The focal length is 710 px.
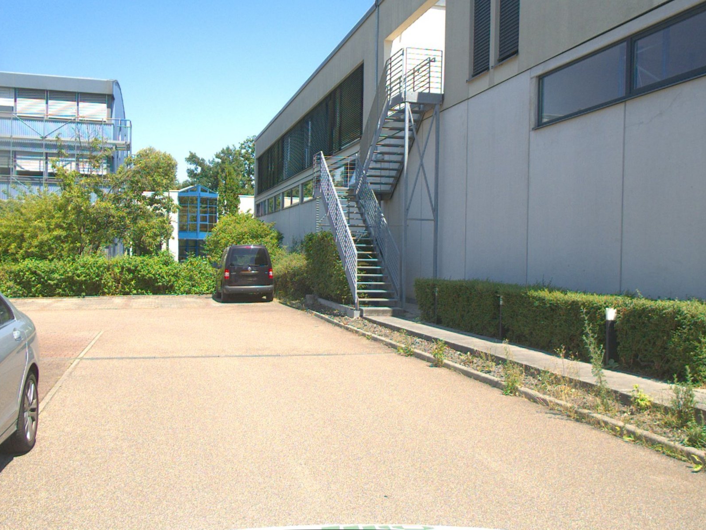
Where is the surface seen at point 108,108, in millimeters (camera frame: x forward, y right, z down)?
(37257, -12889, -7850)

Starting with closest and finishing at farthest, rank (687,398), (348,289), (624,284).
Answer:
(687,398) < (624,284) < (348,289)

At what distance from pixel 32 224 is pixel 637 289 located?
74.4 ft

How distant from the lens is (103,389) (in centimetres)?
852

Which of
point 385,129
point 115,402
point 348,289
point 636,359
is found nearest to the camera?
point 115,402

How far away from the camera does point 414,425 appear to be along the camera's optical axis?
6831 mm

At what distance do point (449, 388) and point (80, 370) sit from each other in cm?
507

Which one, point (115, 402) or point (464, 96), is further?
point (464, 96)

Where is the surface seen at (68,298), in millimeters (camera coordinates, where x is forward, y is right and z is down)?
(25701, -10339, 1161)

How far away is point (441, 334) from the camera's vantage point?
1278cm

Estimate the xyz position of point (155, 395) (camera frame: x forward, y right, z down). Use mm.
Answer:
(8105, -2254, 1426)

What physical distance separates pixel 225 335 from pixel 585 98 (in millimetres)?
8439

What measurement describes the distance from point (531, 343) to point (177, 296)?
711 inches

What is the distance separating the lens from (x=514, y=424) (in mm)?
7005

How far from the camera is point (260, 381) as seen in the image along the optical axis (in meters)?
9.03

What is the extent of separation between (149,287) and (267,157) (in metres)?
22.4

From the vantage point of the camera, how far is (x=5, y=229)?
86.7ft

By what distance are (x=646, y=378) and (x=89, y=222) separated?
23394mm

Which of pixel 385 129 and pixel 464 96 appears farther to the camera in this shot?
pixel 385 129

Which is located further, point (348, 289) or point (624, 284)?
point (348, 289)

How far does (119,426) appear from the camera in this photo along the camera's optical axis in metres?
6.68

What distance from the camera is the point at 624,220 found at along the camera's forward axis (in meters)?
11.0

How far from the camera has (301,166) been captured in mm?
36610
